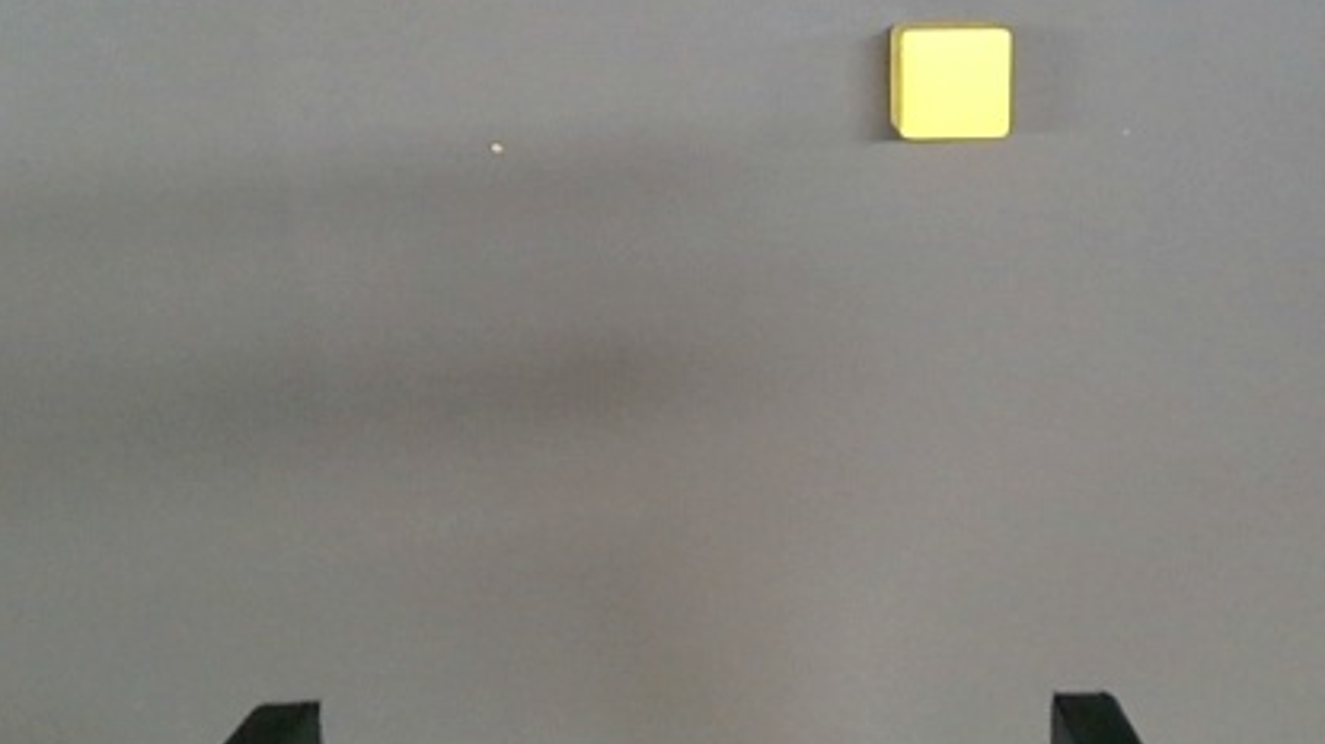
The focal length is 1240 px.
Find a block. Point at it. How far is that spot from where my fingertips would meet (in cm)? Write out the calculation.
Where the fingertips would meet: at (689, 719), depth ~ 16.4 cm
Block: at (953, 81), depth ~ 56.2 cm
Forward = object depth - fingertip depth = 56.2 - 16.4 = 39.8 cm
Right of the fingertips ~ 9.4 cm
Down from the fingertips ~ -14.5 cm
Total distance = sqrt(forward**2 + right**2 + down**2) = sqrt(39.8**2 + 9.4**2 + (-14.5)**2) = 43.4 cm
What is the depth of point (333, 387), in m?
0.652
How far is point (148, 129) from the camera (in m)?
0.617
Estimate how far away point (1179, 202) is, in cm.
62.2
